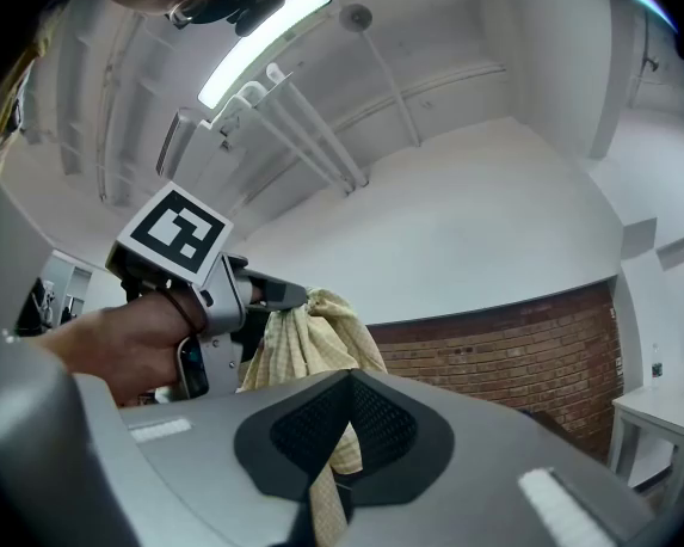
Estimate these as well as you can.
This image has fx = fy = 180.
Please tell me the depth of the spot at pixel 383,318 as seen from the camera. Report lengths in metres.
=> 1.181 metres
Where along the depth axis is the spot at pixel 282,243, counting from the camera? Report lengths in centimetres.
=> 225.6 centimetres
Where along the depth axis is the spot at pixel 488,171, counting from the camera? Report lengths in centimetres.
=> 102.9 centimetres
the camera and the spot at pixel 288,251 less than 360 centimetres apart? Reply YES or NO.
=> YES
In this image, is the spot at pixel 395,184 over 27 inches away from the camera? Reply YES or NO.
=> YES
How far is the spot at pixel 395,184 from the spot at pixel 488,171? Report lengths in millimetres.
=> 784 millimetres
